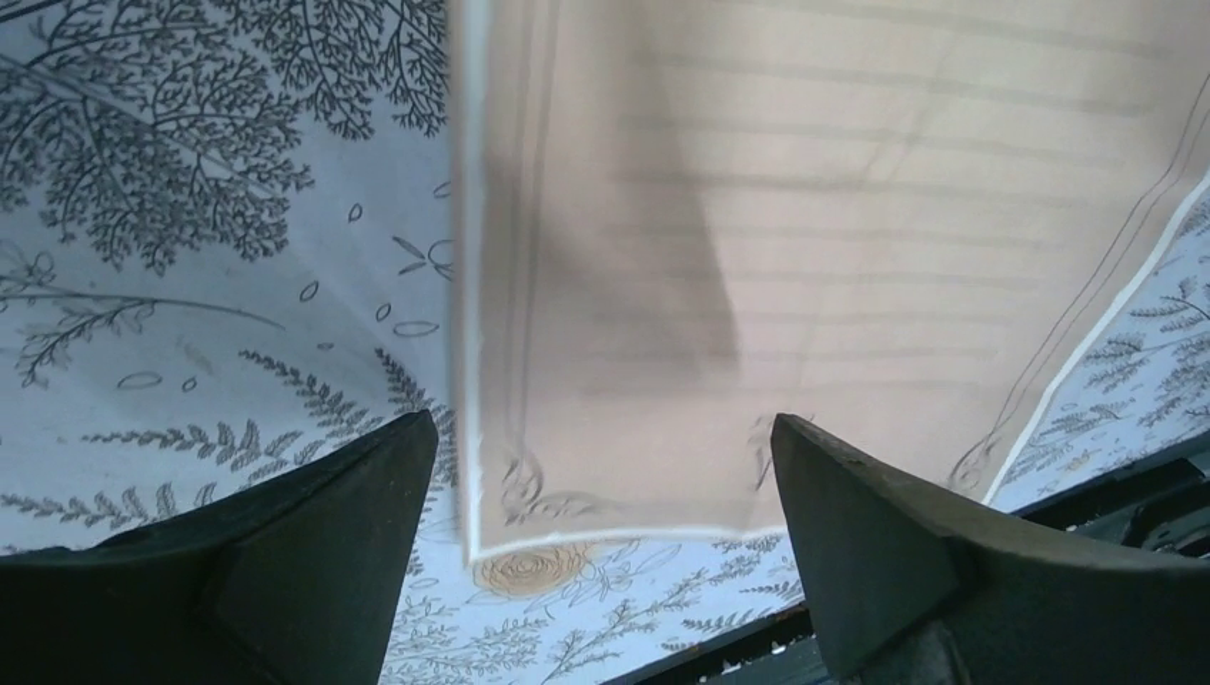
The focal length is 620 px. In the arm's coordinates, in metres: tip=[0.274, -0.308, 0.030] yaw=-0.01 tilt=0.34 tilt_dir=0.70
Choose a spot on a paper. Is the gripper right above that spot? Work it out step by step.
Paper: at (829, 203)
Going straight down, the gripper lands at: (582, 379)
Offset right in the image ~ 0.062 m
Offset up in the image ~ 0.045 m
Image right, in the arm's axes = (cos(yaw), sin(yaw)) = (cos(-0.01), sin(-0.01)) = (1.000, -0.010)
Image up, in the arm's axes = (-sin(yaw), cos(yaw)) = (0.010, 1.000)
Move = offset right * image right + offset up * image up = 0.062 * (1.000, -0.010) + 0.045 * (0.010, 1.000) = (0.062, 0.044) m
Target = tip + move = (0.274, -0.308) + (0.062, 0.044) = (0.336, -0.264) m
Length of the move = sqrt(0.062**2 + 0.044**2) = 0.076 m
Lined up (within 0.02 m)? 0.076 >= 0.02, so no
